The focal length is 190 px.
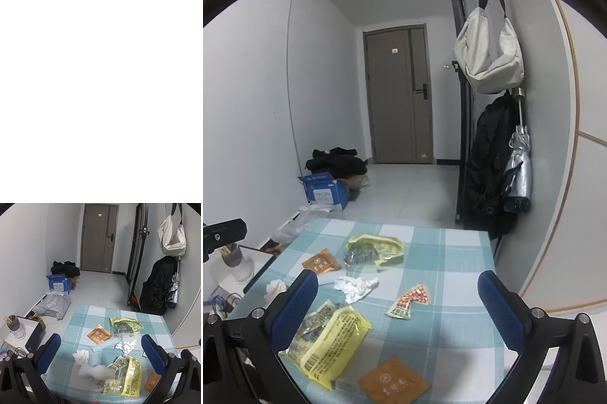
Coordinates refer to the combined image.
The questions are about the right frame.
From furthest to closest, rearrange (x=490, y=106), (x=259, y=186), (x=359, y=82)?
1. (x=359, y=82)
2. (x=259, y=186)
3. (x=490, y=106)

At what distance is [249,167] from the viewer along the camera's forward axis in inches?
31.74

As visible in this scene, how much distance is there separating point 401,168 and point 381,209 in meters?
1.047

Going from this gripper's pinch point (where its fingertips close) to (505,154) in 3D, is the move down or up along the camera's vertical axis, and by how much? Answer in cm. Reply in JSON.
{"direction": "up", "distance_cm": 17.3}

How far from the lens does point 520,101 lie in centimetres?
40.2

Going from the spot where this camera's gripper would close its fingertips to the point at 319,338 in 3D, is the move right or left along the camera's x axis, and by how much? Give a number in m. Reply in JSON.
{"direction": "left", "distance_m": 0.106}

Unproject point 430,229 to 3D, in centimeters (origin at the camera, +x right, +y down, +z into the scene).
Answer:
(5.9, 6.2, 42.7)

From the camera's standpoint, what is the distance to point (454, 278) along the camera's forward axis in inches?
11.73

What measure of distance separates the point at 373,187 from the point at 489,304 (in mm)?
1806

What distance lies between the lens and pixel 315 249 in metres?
0.376

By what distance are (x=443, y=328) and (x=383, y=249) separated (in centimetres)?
16.4

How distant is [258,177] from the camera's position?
2.903 ft

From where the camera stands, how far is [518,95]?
15.52 inches

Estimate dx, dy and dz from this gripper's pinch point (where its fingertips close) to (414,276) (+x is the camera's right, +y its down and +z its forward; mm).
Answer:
(19, 81, 181)

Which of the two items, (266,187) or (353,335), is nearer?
(353,335)

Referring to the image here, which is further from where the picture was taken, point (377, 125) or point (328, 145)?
point (377, 125)

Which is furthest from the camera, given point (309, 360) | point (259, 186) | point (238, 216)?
point (259, 186)

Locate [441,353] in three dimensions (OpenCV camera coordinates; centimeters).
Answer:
(4.9, 18.9, 18.1)

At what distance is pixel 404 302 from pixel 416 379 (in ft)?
0.379

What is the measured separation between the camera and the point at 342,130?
1.883 m

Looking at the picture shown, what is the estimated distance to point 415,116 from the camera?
7.433 ft

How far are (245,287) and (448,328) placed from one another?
2.331 feet

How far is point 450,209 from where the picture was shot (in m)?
1.388

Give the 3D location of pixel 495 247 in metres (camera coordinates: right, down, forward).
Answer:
(0.358, 0.174, 0.682)

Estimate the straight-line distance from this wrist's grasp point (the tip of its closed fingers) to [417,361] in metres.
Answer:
0.158

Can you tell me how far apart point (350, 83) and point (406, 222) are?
177.7cm

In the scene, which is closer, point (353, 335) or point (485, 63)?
point (353, 335)
